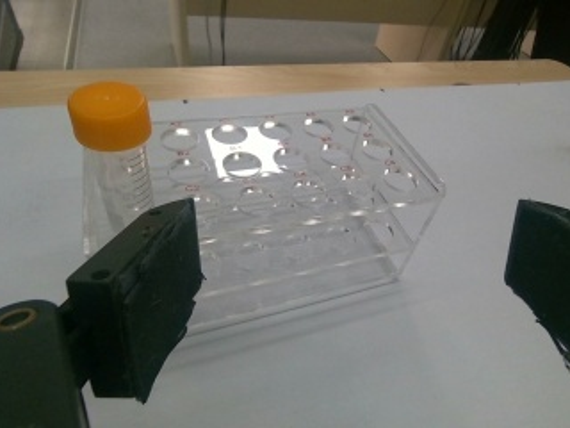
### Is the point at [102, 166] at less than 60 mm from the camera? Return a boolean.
false

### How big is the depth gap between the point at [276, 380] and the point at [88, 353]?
115 mm, approximately.

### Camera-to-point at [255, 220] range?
Its depth is about 159 mm.

